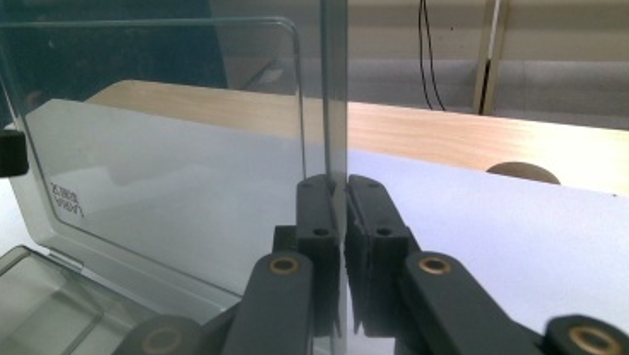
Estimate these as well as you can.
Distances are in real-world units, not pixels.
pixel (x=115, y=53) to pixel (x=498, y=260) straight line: 215 mm.
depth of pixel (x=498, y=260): 200 mm.
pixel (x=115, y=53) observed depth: 164 mm.
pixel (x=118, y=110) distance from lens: 175 mm.
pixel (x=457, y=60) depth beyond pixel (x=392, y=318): 1251 mm.
